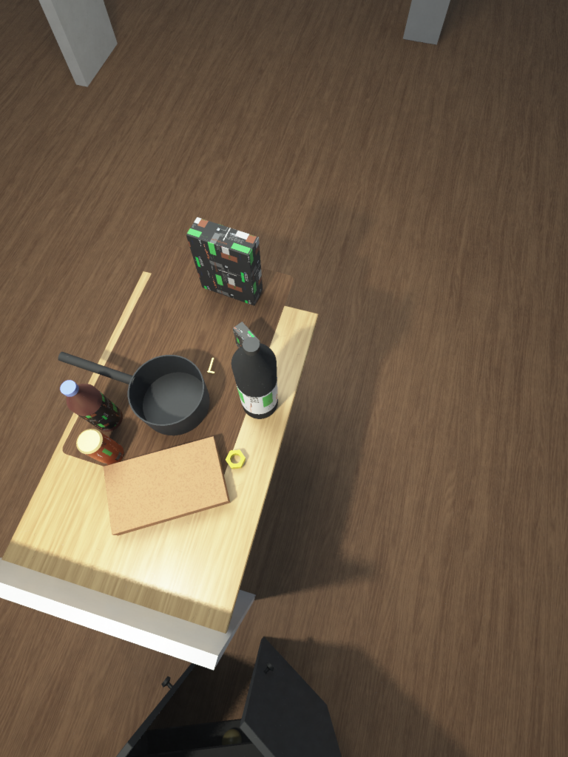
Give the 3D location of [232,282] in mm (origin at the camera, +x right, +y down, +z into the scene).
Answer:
(-130, -244, 1068)

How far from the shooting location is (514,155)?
2.500m

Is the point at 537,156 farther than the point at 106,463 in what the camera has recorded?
Yes

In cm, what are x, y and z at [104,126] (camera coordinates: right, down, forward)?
(-110.0, -154.9, 258.7)

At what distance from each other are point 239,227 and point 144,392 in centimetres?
152.9

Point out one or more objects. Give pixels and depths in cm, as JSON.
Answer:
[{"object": "can", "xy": [100, 446], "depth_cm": 85.8}, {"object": "bottle", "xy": [92, 405], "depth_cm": 87.0}]

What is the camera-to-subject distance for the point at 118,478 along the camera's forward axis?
0.922m

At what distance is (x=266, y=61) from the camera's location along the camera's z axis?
282.2 centimetres

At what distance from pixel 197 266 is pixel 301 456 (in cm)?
101.9

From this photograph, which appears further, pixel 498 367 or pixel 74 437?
pixel 498 367

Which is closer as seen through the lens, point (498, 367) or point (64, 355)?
point (64, 355)

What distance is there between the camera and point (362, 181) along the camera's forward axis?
242.0 cm

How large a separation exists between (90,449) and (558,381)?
199.7 centimetres

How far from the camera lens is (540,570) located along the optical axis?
1.654 meters

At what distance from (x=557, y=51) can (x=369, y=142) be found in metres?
1.601

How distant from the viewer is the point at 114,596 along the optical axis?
872 millimetres

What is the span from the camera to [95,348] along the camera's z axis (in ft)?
6.610

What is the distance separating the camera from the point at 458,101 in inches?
105.39
